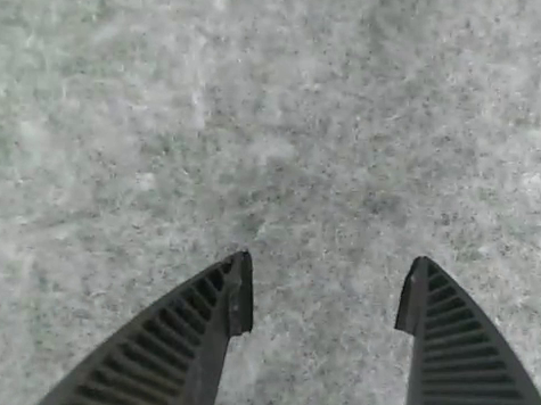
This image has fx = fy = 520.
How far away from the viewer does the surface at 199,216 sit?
It's about 5.6 inches away.
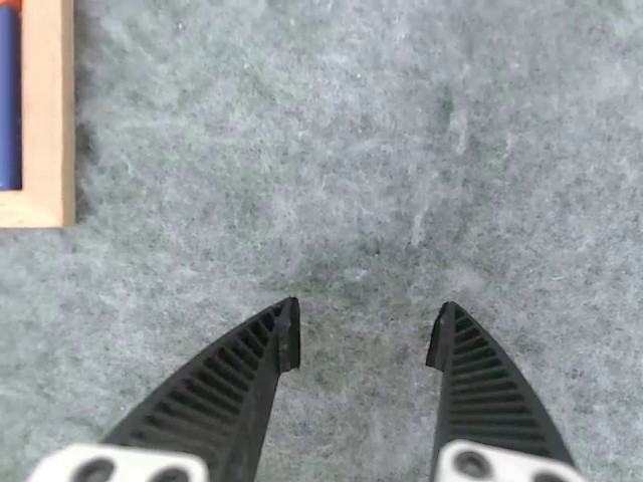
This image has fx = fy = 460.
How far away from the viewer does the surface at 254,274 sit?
It's about 5.4 inches away.
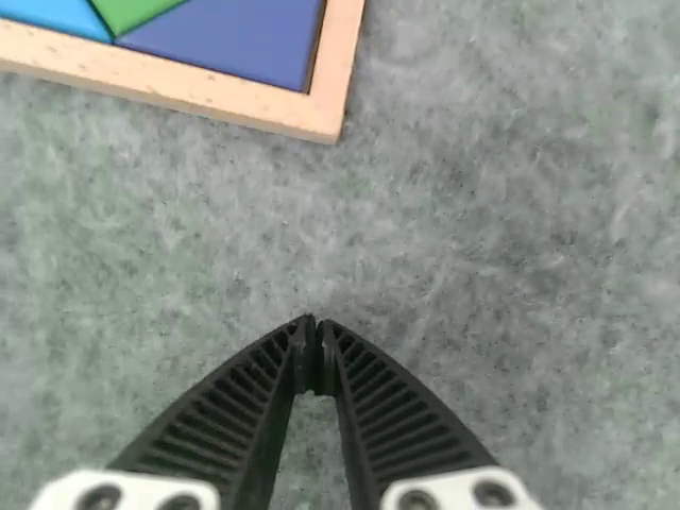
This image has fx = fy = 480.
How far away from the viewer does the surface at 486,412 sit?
It's about 5.5 inches away.
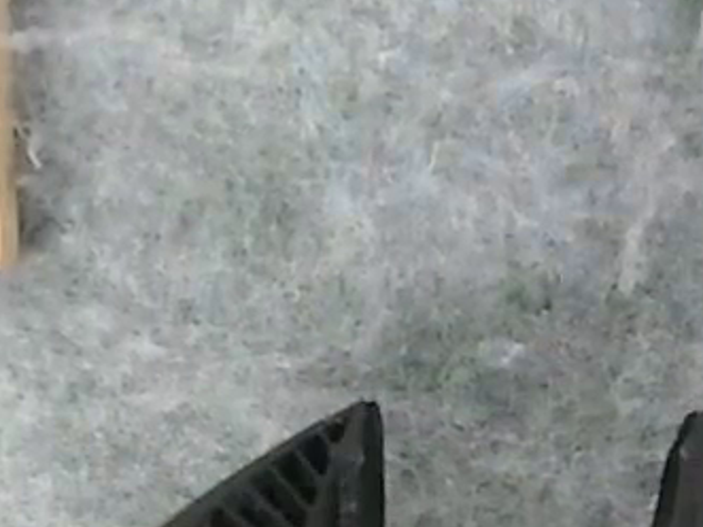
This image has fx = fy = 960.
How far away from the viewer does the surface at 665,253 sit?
It's about 5.7 inches away.
